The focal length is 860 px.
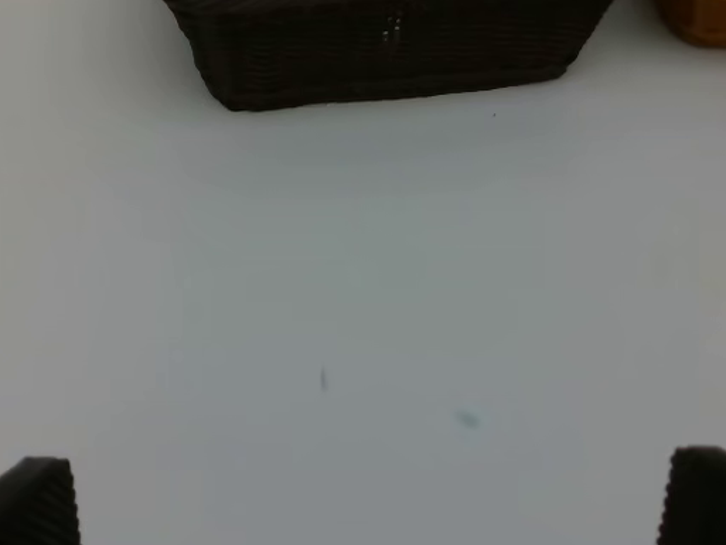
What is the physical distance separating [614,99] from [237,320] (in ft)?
0.956

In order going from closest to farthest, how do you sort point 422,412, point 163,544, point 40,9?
point 163,544 → point 422,412 → point 40,9

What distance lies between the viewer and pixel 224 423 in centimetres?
40.1

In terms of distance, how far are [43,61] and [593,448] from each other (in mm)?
400

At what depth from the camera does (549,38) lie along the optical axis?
1.737 ft

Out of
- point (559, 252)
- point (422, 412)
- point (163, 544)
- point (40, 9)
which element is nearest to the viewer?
point (163, 544)

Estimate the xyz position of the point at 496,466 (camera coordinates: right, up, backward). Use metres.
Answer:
(0.061, -0.089, -0.399)

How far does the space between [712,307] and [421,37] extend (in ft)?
0.722

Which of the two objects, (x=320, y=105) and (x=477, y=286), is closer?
(x=477, y=286)

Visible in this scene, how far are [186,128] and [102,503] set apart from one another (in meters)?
0.236

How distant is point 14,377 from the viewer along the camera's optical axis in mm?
409

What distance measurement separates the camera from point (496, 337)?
44.4 centimetres

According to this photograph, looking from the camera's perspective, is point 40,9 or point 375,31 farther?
point 40,9

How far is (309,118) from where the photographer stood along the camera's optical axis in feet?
1.741

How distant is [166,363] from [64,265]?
8.4 cm

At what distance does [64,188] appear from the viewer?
0.482 m

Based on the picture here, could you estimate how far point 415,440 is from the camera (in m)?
0.404

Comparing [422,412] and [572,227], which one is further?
[572,227]

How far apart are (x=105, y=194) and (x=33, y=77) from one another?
11.1 cm

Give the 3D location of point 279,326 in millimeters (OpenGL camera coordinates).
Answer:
(-43, -27, -437)

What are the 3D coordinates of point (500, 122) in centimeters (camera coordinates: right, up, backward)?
(8.6, 9.4, -54.1)

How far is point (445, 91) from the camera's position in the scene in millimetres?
551

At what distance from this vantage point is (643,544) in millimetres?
382
